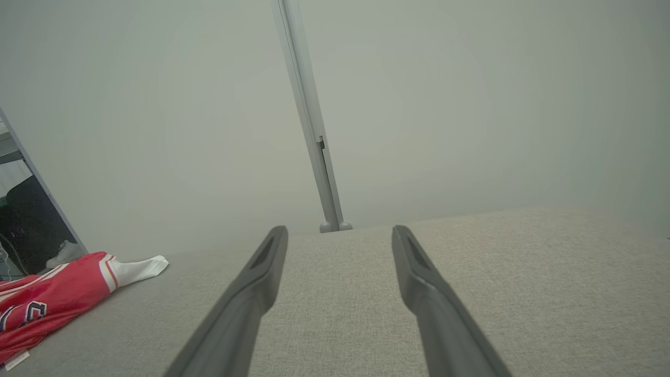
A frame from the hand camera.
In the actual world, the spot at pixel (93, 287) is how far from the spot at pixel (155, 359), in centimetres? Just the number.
21.7
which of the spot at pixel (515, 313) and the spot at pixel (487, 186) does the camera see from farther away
spot at pixel (487, 186)
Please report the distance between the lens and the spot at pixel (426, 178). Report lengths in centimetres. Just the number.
68.8
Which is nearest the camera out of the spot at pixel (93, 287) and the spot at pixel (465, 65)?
spot at pixel (93, 287)
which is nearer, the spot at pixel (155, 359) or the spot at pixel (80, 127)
spot at pixel (155, 359)
